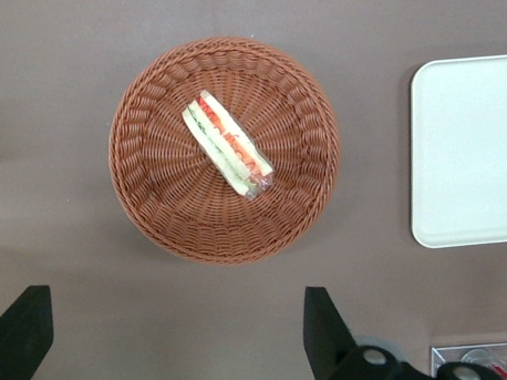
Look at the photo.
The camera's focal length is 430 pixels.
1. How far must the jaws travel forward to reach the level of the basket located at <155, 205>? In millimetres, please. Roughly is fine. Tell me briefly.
416mm.
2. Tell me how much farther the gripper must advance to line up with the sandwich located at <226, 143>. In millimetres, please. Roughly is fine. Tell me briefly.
That'd be 340mm.
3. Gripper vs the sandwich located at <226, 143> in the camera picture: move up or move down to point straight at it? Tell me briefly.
Direction: up.
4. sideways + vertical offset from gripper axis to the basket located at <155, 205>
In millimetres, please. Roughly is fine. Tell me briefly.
It's 65mm left and 86mm down.
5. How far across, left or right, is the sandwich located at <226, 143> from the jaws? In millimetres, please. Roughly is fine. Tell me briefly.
I'd say 29mm right.
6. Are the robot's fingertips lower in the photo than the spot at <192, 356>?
No.
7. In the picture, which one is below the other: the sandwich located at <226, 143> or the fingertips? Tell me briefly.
In the picture, the fingertips are below the sandwich located at <226, 143>.
